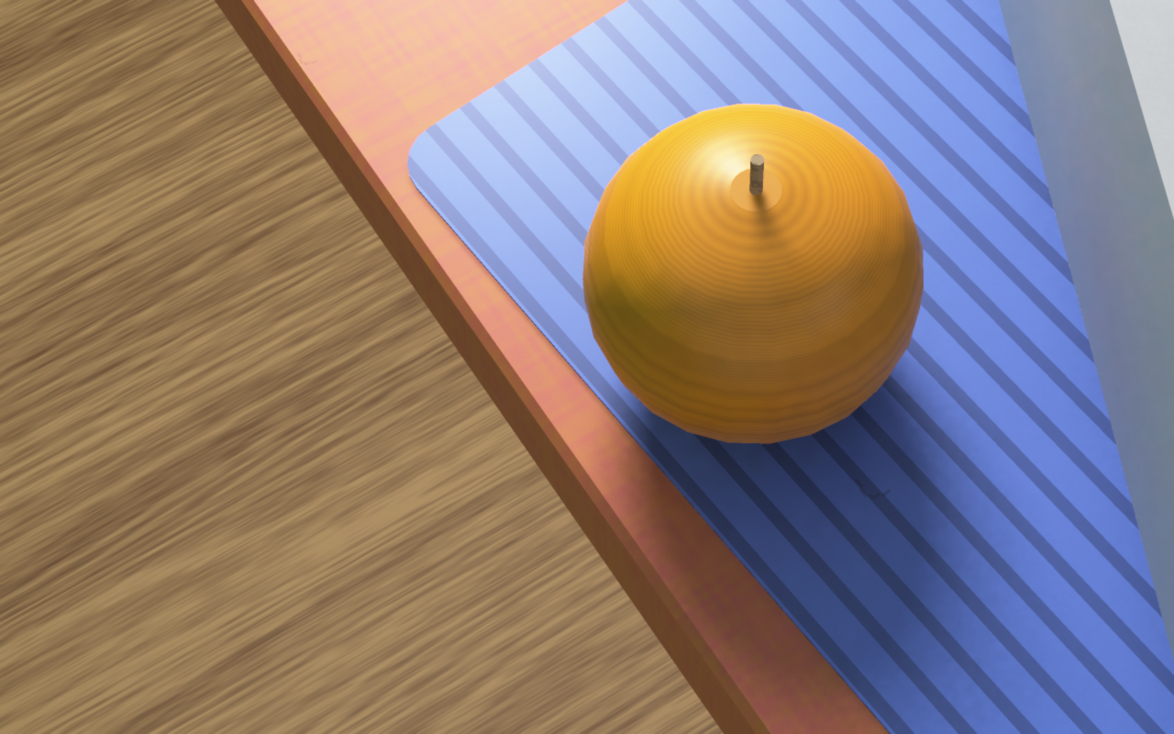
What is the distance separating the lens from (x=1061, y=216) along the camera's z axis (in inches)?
19.69

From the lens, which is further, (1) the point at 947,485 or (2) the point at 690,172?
(1) the point at 947,485

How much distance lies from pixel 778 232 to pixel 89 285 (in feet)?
3.486

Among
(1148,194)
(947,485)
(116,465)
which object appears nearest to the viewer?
(1148,194)

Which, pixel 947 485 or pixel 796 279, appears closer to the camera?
pixel 796 279

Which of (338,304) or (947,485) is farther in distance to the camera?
(338,304)

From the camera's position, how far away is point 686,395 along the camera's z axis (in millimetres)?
446

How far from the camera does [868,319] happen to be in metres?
0.441

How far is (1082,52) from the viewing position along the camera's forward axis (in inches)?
18.28

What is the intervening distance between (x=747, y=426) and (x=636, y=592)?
55 millimetres

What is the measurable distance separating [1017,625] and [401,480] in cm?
92.9

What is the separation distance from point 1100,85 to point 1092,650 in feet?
0.360

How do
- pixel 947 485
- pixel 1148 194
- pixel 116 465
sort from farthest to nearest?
pixel 116 465 > pixel 947 485 > pixel 1148 194

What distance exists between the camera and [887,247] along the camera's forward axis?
0.443 metres

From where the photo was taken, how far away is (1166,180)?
0.420 metres

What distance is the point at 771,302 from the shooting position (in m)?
0.433

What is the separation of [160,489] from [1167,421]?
1.003 metres

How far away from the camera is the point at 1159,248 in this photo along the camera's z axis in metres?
0.428

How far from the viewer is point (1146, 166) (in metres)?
0.429

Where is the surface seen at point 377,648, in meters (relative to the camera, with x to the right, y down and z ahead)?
(-0.118, 0.158, 1.321)

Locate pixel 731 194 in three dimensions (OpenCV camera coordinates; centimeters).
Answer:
(2.7, -3.2, 43.8)

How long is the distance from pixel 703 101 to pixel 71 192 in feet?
3.329

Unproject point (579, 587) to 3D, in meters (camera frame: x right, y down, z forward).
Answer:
(-0.004, 0.125, 1.334)
